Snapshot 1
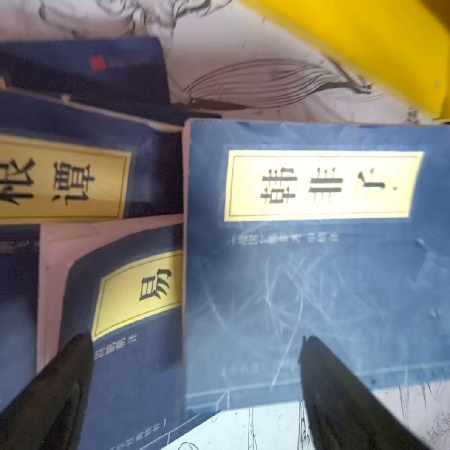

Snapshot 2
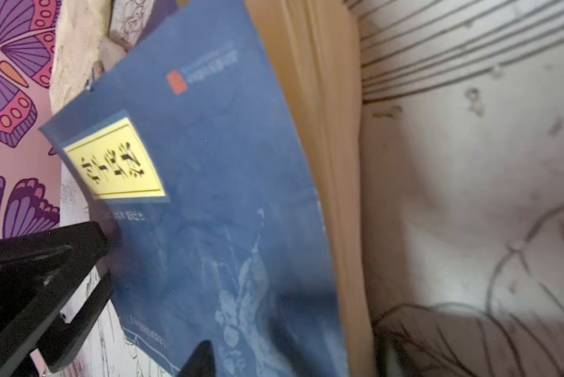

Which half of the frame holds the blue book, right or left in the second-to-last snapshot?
right
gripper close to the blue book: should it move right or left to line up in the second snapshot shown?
left
